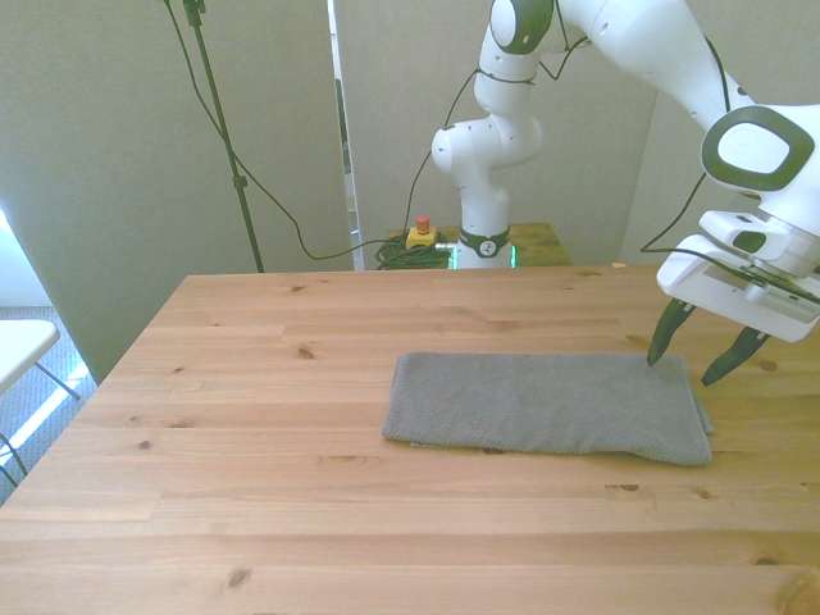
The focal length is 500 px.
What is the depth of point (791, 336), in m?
0.615
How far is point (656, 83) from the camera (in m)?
0.696
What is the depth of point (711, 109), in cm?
68.0
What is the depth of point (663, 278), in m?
0.603
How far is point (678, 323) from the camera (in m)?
0.622
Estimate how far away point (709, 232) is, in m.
0.583
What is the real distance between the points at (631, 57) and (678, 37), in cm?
5.7
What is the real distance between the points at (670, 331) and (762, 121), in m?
0.253
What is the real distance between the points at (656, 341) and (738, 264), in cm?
13.4
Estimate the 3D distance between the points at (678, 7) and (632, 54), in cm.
6.8
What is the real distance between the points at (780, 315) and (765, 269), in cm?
7.7
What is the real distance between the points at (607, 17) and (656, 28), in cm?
6.4
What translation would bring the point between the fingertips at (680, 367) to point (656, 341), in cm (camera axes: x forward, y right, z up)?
-1.4, -3.9, 3.5
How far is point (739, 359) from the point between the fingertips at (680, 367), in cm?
6.8
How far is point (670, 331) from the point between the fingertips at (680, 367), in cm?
7.0
